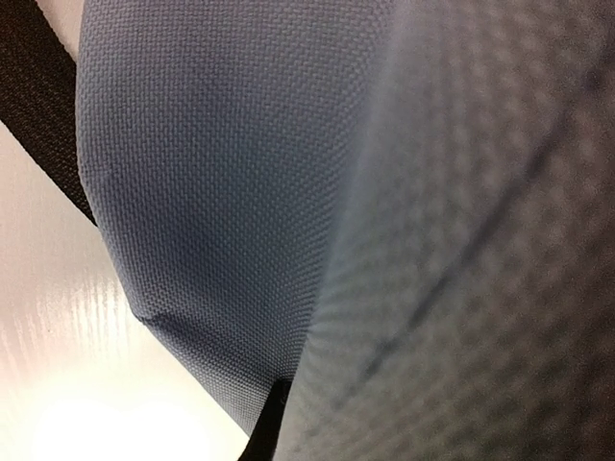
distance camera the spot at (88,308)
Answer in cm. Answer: 9.3 centimetres from the camera.
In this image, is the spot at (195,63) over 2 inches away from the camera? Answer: Yes
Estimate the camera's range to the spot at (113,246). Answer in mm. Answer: Depth: 90 millimetres.
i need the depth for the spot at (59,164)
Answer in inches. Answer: Maybe 3.0 inches.
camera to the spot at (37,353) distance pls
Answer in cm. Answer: About 8.4 centimetres.
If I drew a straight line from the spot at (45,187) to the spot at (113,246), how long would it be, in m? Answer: About 0.028 metres apart.
